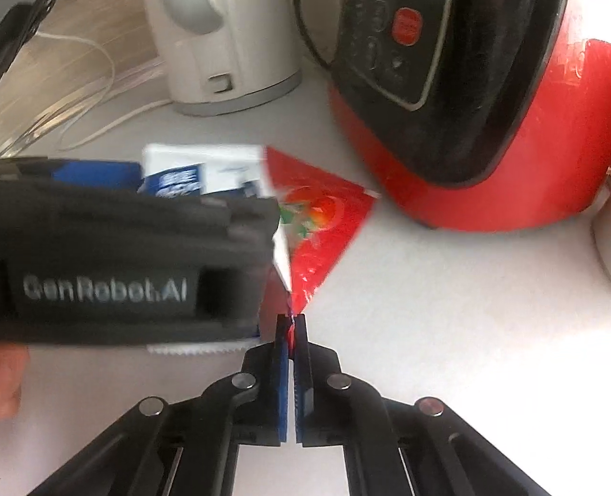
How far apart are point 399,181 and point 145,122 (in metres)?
0.277

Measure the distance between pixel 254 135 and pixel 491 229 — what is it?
0.604 feet

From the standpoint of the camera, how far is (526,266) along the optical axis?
13.6cm

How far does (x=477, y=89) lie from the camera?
8.8 cm

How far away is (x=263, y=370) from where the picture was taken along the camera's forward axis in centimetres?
8.6

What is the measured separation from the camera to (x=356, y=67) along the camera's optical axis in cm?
15.3

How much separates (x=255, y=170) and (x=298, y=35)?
0.194 m

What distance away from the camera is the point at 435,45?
0.299 ft

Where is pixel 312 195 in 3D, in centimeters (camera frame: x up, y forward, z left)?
(3.0, 16.7, -0.4)

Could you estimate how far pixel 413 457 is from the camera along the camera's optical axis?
59 mm

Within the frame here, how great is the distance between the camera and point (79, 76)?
310mm

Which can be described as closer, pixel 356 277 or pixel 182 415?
pixel 182 415

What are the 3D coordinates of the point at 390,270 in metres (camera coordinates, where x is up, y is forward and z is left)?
(-0.011, 0.143, -0.043)

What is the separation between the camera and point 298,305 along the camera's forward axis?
130mm

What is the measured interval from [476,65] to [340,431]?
13.1 cm

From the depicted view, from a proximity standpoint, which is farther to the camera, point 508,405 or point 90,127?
point 90,127

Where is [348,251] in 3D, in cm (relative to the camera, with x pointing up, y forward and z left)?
(-0.2, 15.2, -2.2)

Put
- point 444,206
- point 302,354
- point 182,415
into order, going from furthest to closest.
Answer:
point 444,206 → point 302,354 → point 182,415

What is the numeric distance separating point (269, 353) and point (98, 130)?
0.347m

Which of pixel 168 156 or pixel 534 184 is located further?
pixel 168 156

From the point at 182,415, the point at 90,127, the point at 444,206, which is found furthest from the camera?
the point at 90,127

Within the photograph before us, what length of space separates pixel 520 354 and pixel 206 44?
0.298 m

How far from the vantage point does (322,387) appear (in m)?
0.079
